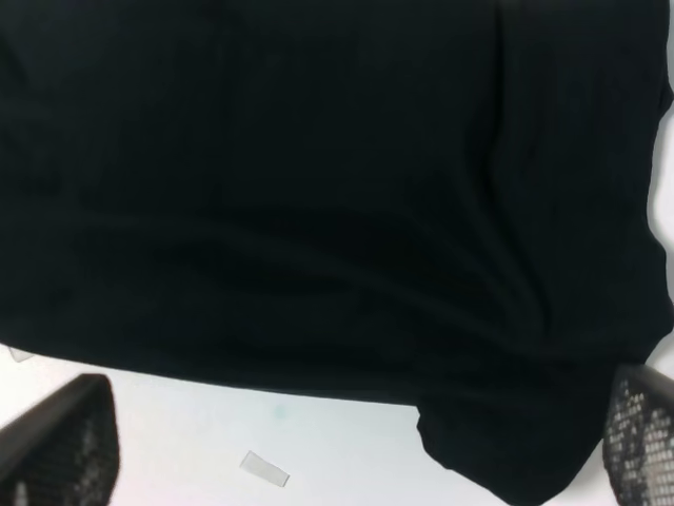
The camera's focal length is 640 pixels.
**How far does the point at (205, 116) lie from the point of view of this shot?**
roughly 0.367 metres

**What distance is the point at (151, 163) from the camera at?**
roughly 0.377 metres

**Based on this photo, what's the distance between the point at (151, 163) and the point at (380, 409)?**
roughly 0.198 metres

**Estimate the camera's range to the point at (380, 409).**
roughly 0.382 metres

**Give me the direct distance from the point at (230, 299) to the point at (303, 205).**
roughly 0.071 metres

